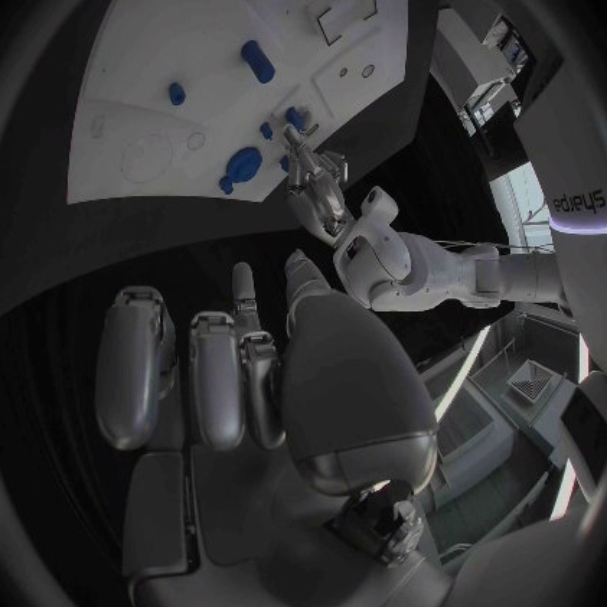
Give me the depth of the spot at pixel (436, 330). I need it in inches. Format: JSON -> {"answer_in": 48}
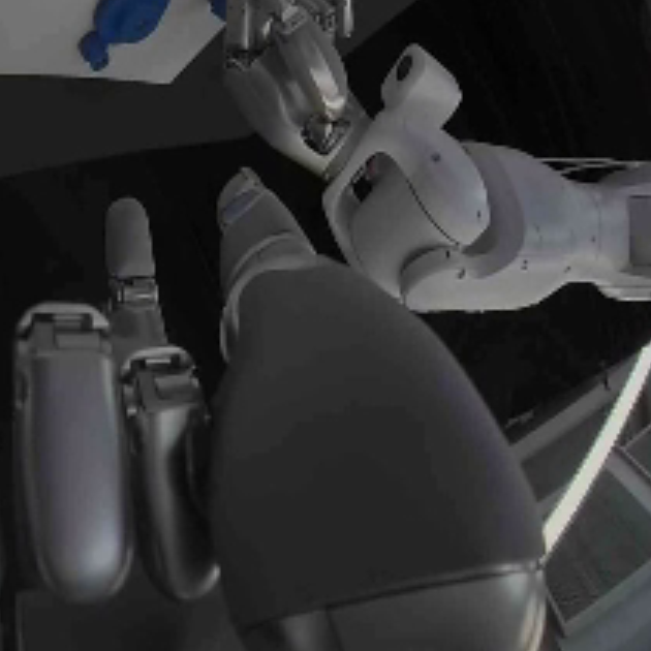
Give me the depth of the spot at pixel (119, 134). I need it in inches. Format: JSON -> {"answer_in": 18}
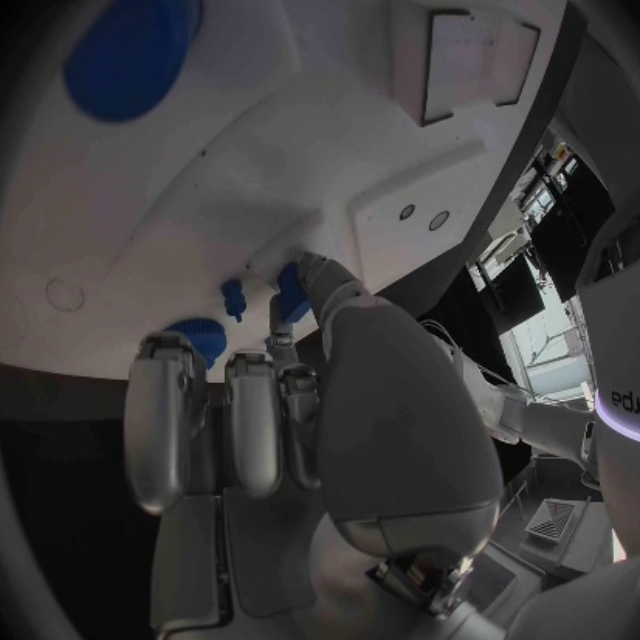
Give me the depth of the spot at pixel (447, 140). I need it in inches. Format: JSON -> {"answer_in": 4}
